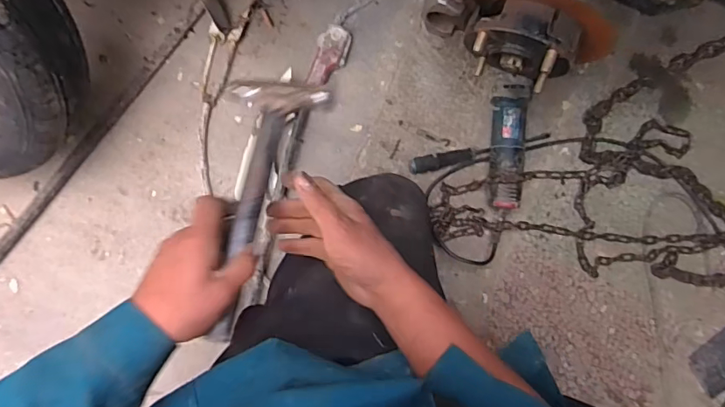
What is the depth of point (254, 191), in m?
0.487
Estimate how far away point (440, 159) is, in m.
0.842
